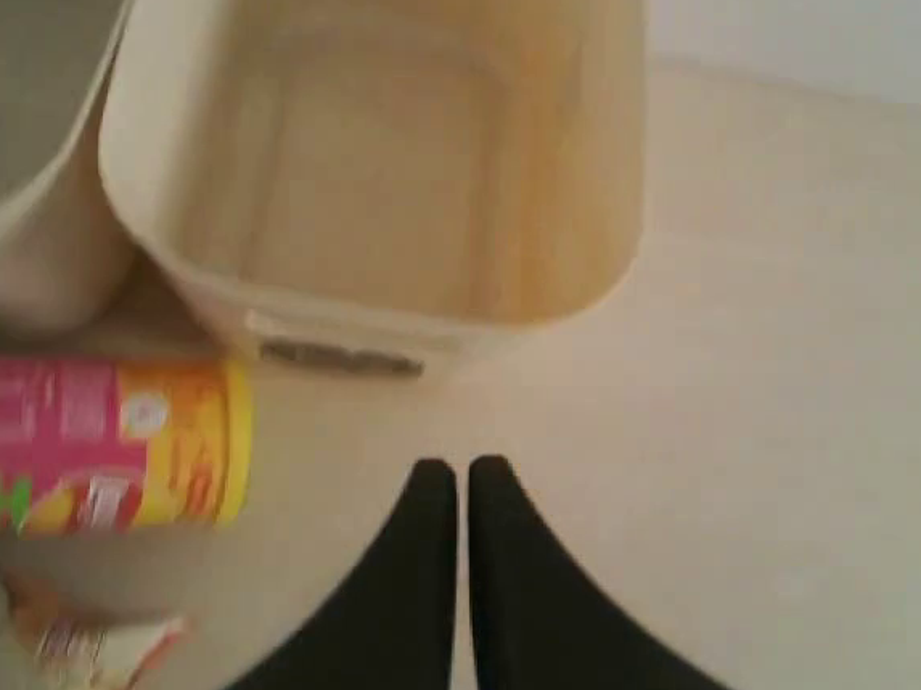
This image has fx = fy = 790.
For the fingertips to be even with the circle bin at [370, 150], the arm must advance 0.300 meters.
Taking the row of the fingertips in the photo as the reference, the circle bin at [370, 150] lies above it.
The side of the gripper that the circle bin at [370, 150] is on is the left.
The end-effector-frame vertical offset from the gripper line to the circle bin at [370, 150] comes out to 0.004 meters up.
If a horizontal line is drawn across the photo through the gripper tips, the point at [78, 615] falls below it.
